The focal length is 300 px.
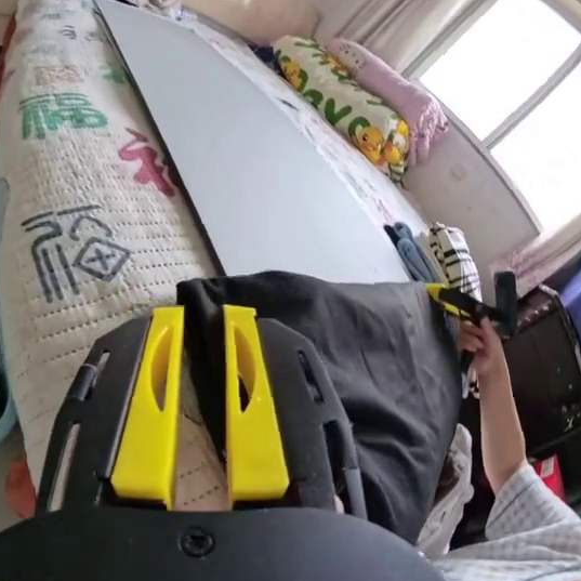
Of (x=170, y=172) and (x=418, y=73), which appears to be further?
(x=418, y=73)

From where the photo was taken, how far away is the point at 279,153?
27.87 inches

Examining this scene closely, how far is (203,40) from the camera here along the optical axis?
132.4cm

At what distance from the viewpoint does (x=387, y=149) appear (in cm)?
215.9

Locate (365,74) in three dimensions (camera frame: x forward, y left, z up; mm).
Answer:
(2161, -717, 1737)

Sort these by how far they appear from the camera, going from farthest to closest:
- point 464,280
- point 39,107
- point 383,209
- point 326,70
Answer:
point 326,70
point 383,209
point 464,280
point 39,107

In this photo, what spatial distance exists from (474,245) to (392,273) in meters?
2.271

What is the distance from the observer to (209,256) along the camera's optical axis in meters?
0.336

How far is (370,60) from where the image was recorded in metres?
2.160

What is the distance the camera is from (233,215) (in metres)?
0.397

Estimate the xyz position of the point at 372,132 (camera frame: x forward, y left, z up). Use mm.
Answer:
(1996, -626, 1087)

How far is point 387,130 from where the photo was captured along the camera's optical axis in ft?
6.570

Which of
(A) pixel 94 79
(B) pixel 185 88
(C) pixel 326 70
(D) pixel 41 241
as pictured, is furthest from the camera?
(C) pixel 326 70

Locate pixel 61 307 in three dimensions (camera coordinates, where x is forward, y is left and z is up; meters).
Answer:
(0.205, 0.191, -0.013)

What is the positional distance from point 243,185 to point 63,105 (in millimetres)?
326

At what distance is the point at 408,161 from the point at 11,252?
2.998 m

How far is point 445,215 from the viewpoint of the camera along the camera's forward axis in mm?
2647

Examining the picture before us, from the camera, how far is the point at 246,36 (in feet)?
8.228

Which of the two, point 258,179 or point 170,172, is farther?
point 258,179

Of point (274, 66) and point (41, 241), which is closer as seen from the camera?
point (41, 241)

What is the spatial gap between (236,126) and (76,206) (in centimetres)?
49.0

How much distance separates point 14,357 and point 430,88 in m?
3.836

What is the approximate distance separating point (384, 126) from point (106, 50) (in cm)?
187.7
